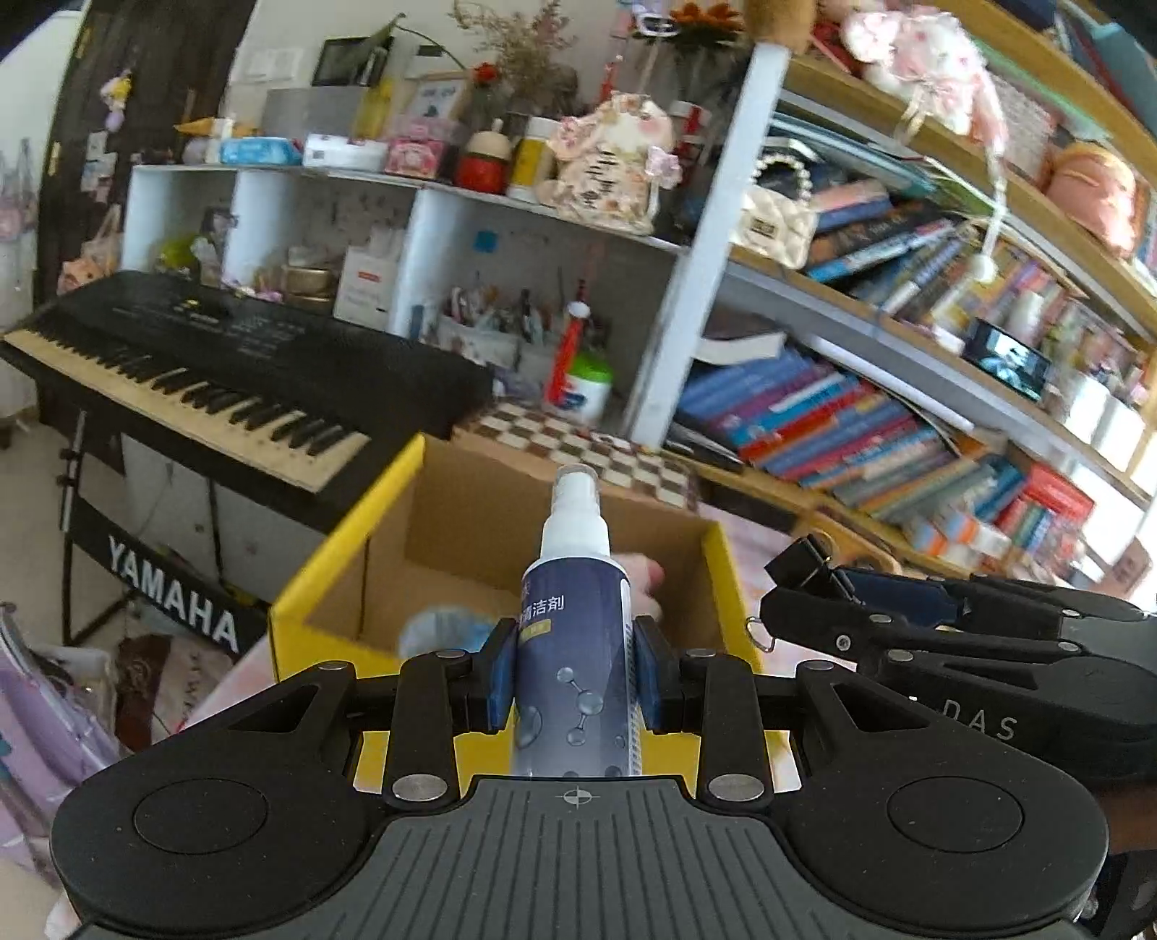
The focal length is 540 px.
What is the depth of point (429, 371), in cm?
66.9
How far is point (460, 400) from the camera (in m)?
0.638
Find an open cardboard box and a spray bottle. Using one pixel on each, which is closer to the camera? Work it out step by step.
Open cardboard box: at (463, 535), depth ~ 41.5 cm
Spray bottle: at (574, 615), depth ~ 13.1 cm
Depths: 13.1 < 41.5
Closer: spray bottle
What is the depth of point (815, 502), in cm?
74.8
